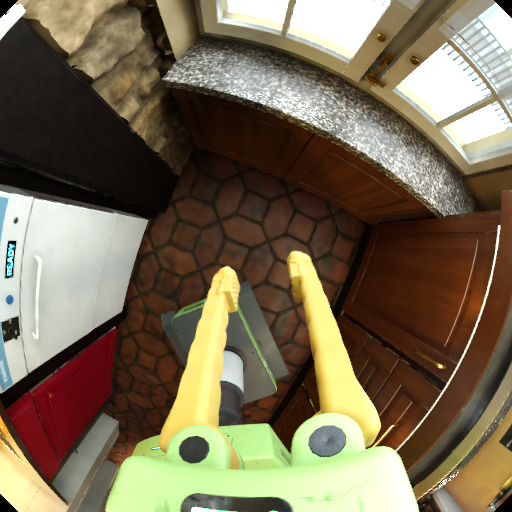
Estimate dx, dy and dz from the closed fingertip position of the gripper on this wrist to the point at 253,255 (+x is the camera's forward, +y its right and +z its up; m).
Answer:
(0.938, -0.019, 0.018)

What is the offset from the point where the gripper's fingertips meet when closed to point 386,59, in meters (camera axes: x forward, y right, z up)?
(0.112, 0.321, 0.507)

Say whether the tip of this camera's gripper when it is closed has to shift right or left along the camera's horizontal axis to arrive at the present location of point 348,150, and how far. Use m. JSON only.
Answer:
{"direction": "right", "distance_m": 0.261}

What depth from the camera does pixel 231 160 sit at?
3.497 ft

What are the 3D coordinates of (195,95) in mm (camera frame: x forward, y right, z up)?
(519, -194, 516)

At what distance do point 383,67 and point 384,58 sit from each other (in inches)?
1.18

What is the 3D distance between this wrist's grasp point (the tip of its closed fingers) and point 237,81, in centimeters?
58.0

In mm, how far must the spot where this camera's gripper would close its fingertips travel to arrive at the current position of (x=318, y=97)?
583

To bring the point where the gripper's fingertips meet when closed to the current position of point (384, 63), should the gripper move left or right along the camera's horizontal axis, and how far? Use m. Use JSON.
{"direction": "right", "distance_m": 0.313}

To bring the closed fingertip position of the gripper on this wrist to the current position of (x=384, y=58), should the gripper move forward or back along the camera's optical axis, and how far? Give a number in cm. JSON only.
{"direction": "forward", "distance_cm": 11.3}

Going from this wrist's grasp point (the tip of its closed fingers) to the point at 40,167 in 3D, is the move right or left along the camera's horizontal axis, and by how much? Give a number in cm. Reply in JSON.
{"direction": "left", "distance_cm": 44.8}

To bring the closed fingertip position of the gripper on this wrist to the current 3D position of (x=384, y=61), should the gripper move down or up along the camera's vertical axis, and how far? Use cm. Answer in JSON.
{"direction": "up", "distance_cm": 50.8}

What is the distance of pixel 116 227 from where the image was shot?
2.268ft

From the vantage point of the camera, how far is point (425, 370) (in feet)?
1.33

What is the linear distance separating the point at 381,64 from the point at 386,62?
0.089ft

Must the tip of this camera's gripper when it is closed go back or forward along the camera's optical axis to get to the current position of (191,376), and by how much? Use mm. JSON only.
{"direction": "back", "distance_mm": 103}

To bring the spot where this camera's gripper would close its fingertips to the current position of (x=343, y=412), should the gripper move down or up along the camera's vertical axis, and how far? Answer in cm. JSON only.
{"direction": "down", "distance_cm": 2.8}

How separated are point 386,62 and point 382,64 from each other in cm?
1.9

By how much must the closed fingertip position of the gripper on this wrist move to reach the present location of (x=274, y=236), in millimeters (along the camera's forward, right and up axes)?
(939, 93, 119)

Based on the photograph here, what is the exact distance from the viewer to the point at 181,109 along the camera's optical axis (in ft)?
2.07
